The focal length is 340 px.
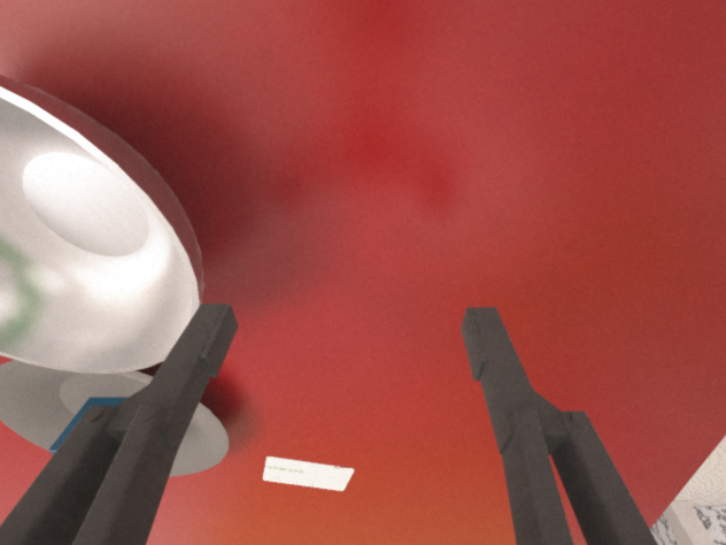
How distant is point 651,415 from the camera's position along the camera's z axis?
0.865 feet

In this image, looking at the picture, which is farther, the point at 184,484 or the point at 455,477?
the point at 184,484

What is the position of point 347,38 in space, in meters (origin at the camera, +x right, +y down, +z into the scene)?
(-0.006, -0.088, 0.122)

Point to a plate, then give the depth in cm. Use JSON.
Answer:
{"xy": [62, 394], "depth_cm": 27.4}

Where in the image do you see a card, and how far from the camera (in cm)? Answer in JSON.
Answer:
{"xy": [307, 474], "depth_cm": 35.2}

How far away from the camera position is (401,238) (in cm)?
17.5

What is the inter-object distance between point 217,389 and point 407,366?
0.15 m

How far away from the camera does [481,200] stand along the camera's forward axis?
159mm

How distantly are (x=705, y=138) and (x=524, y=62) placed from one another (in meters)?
0.09

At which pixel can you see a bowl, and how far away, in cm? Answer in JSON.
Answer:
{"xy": [67, 237], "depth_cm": 18.0}

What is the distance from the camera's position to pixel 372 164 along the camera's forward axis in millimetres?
151

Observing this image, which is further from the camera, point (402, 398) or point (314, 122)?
point (402, 398)

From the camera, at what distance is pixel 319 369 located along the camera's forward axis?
0.808 ft

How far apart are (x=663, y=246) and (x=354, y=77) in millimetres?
177

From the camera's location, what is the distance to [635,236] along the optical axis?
16.6cm

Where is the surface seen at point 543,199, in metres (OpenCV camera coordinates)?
(0.087, -0.036, 0.157)

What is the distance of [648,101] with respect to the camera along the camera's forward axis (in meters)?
0.13

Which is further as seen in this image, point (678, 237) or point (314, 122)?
point (678, 237)

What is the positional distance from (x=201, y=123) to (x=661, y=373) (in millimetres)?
322

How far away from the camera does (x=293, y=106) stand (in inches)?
5.42
